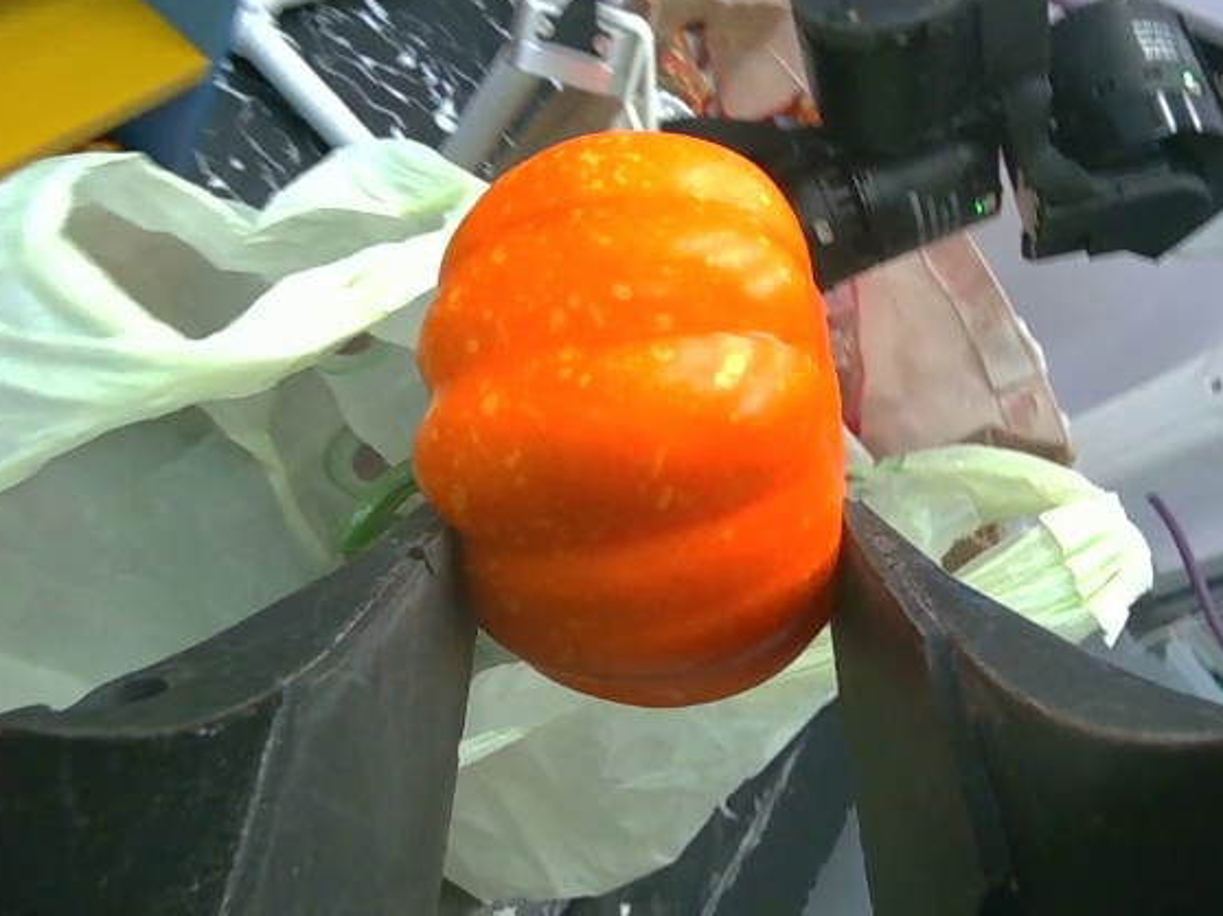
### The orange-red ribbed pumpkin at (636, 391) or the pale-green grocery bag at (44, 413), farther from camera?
Probably the pale-green grocery bag.

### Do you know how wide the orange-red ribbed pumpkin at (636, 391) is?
5.3 cm wide.

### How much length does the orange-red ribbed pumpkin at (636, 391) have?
7.6 cm or so.

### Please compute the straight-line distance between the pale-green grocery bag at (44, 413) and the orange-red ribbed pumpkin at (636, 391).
Roughly 13.7 cm in a straight line.

